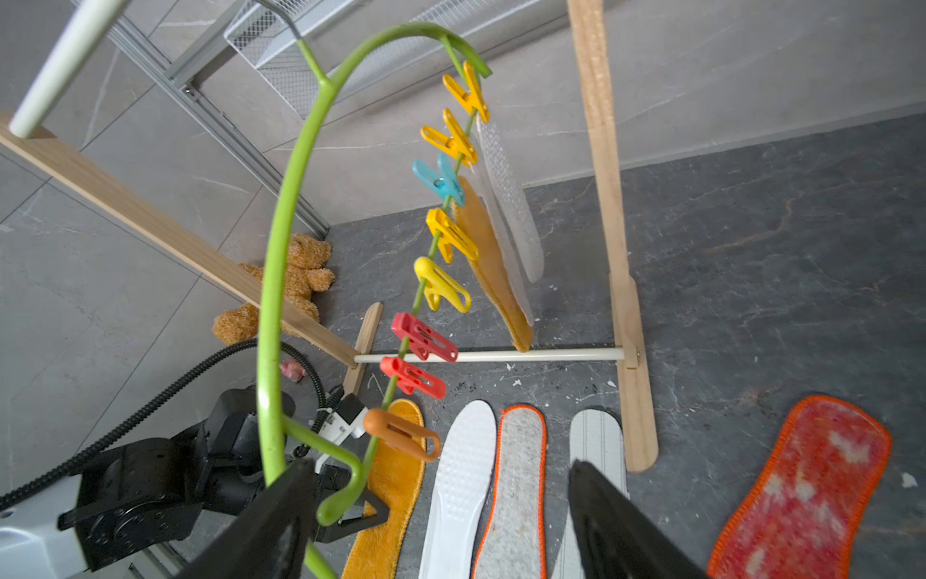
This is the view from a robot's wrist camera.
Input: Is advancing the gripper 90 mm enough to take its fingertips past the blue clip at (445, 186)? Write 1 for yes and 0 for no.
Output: 0
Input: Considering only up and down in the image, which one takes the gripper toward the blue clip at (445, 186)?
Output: up
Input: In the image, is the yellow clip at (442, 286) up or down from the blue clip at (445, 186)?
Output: down
